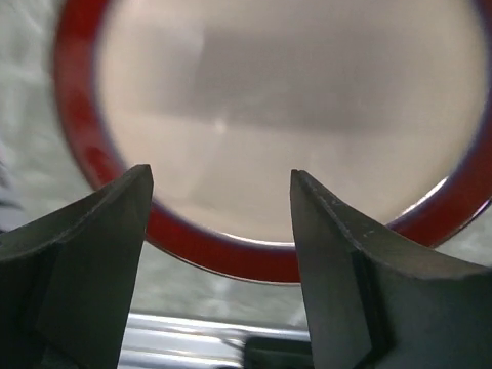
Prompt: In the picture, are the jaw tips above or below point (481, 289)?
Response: Above

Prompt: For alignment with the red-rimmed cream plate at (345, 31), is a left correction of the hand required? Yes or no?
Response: No

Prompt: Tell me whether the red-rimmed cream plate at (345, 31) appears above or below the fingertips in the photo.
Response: Above

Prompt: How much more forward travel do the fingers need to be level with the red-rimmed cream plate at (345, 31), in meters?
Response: 0.060 m

